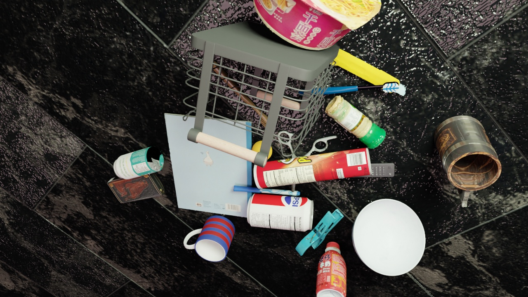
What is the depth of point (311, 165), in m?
0.691
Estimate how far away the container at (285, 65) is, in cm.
55.4
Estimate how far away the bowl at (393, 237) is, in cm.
76.1
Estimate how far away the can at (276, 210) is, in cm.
79.8
